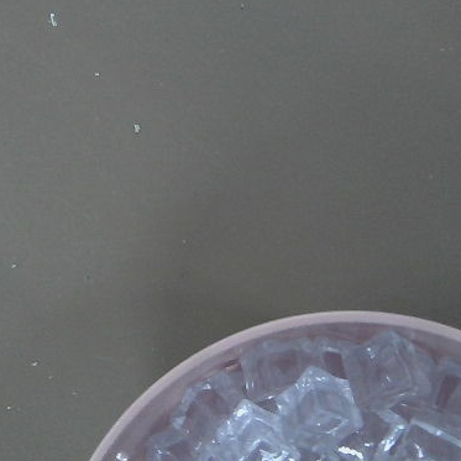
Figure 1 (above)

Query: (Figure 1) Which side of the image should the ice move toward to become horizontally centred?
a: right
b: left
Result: b
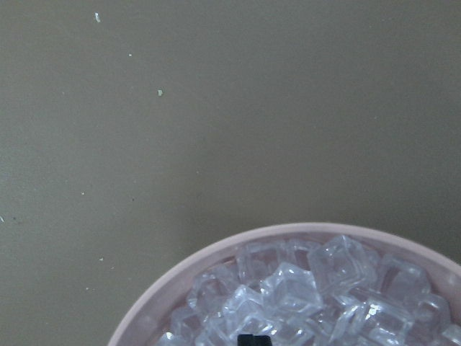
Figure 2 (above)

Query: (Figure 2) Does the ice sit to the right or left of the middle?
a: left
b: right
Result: b
